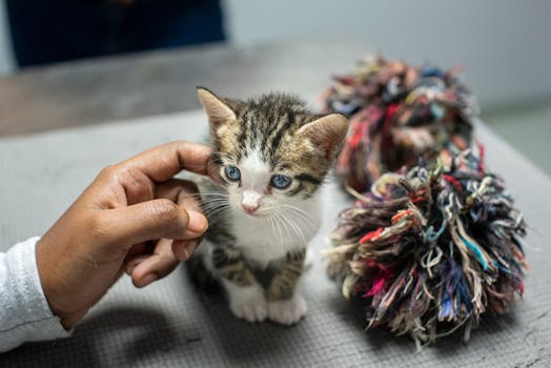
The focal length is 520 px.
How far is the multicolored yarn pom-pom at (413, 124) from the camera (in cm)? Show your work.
Endpoints: (324, 105), (475, 105)
Real size ~ 11.9 cm
Size in pixels = 475 - 324 = 151 px
Distance from the camera = focal length * real size / size in pixels = 520 * 11.9 / 151 = 41.0 cm
